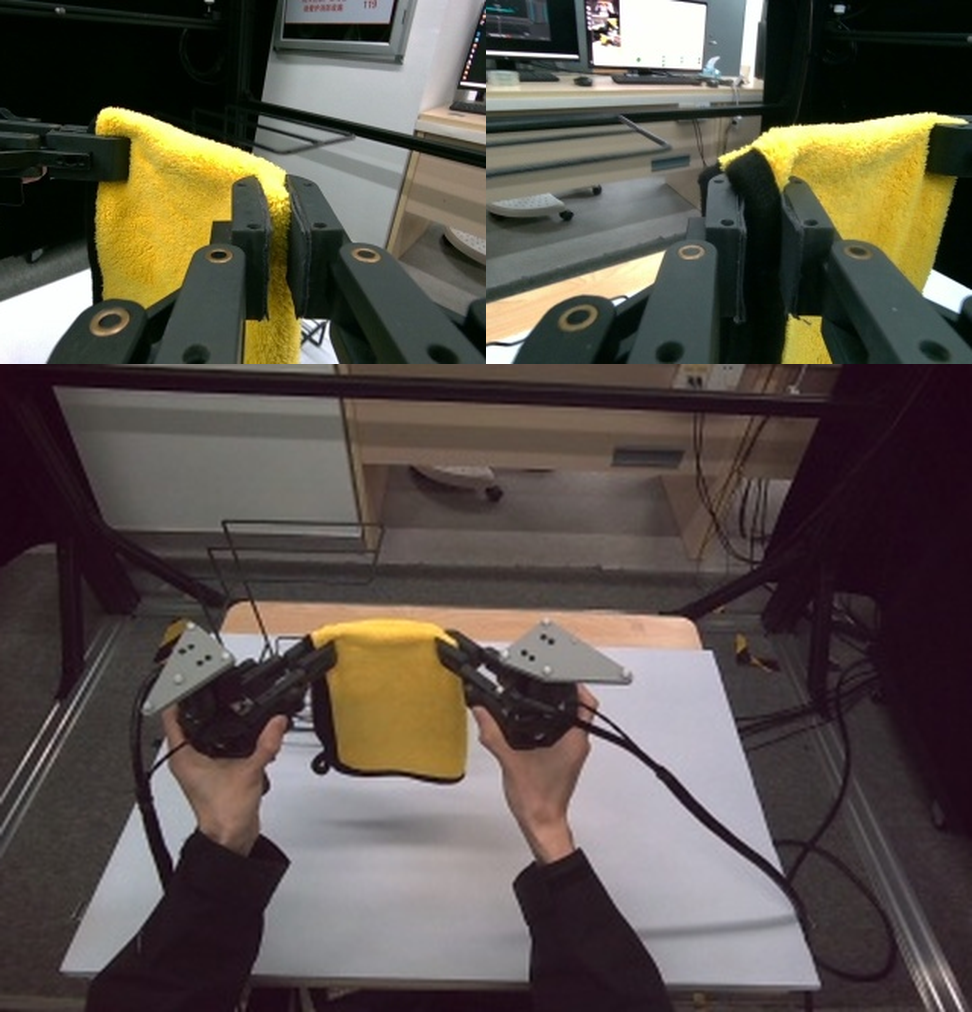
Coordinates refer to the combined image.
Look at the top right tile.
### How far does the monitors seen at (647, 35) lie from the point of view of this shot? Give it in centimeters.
Roughly 165.2 cm.

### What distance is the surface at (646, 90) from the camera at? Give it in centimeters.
Roughly 143.8 cm.

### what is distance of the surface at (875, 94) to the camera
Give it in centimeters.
Roughly 139.7 cm.

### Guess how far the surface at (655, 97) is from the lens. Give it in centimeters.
Roughly 144.0 cm.

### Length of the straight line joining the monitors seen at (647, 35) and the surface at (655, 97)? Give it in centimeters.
Roughly 43.6 cm.

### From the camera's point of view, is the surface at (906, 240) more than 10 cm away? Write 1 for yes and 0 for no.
1

